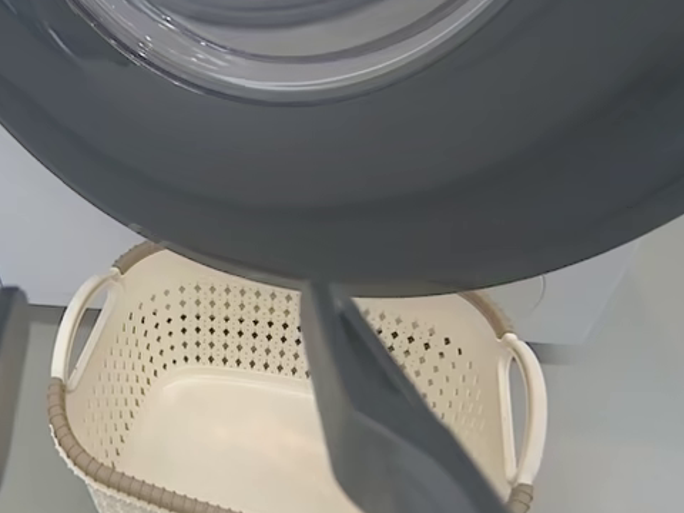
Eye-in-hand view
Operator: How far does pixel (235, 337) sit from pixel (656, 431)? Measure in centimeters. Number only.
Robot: 35.3
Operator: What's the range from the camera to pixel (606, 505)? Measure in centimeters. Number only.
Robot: 59.9
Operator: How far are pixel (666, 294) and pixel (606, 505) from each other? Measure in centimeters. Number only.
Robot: 26.4
